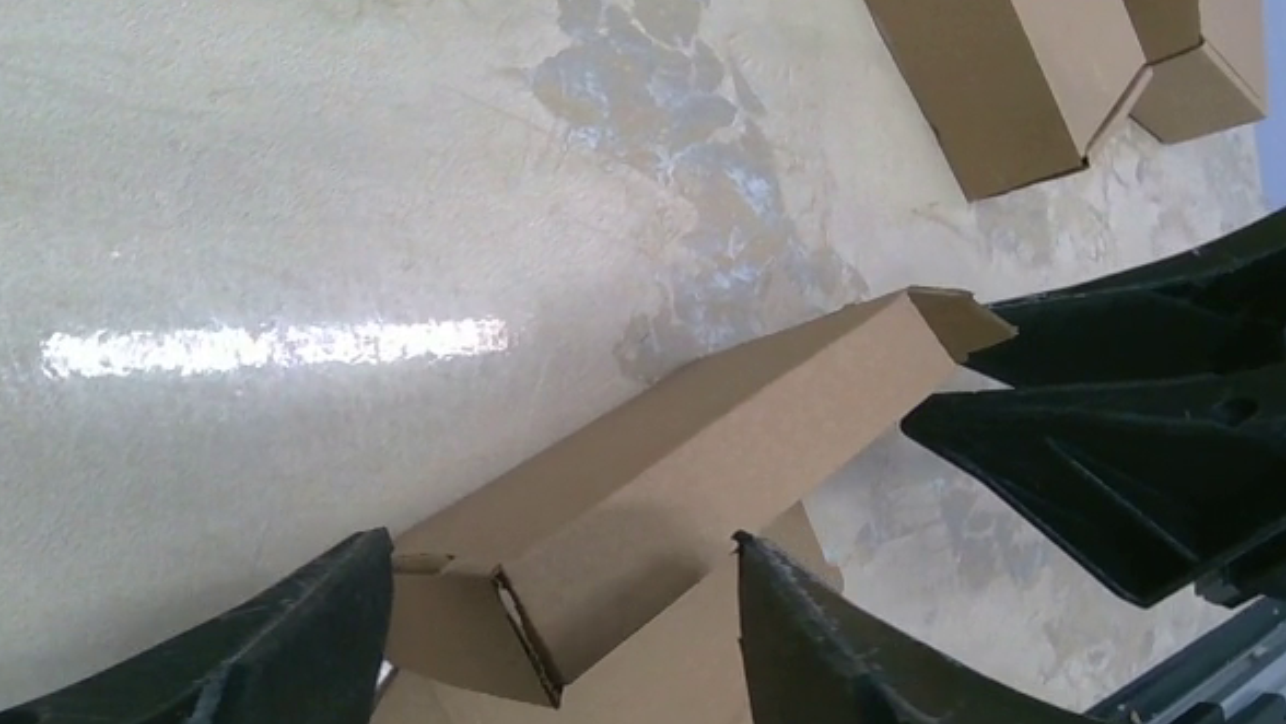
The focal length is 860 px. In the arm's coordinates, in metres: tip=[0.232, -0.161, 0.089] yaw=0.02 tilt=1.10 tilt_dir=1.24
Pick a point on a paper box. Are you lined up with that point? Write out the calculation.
Paper box: at (543, 569)
Spot straight below the gripper: (561, 552)
Offset right in the image: about -0.006 m
Offset up in the image: about -0.003 m
Image right, in the arm's axes = (cos(yaw), sin(yaw)) = (cos(0.02), sin(0.02)) = (1.000, 0.020)
Image up, in the arm's axes = (-sin(yaw), cos(yaw)) = (-0.020, 1.000)
Move = offset right * image right + offset up * image up = -0.006 * (1.000, 0.020) + (-0.003) * (-0.020, 1.000) = (-0.006, -0.003) m
Target = tip + move = (0.232, -0.161) + (-0.006, -0.003) = (0.226, -0.164) m
Length of the move = sqrt((-0.006)^2 + (-0.003)^2) = 0.007 m
Lined up (within 0.02 m)? 0.007 < 0.02, so yes
